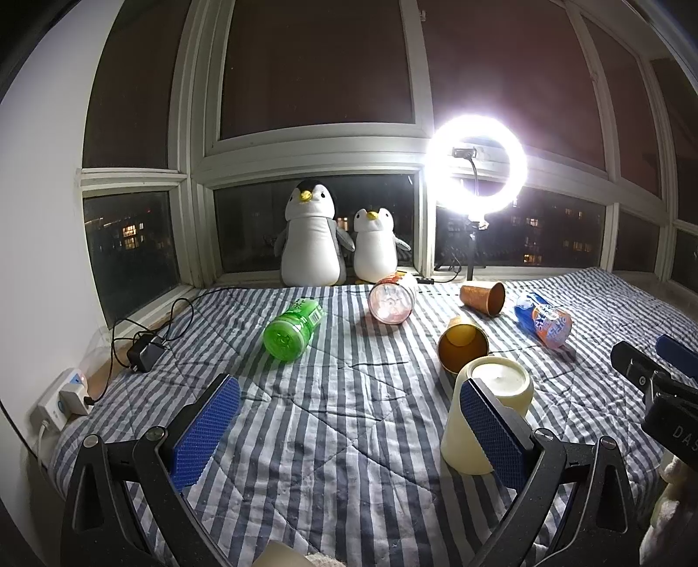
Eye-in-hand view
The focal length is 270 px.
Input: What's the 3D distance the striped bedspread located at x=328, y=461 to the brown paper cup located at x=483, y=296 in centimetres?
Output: 43 cm
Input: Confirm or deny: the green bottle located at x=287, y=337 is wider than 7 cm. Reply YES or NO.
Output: NO
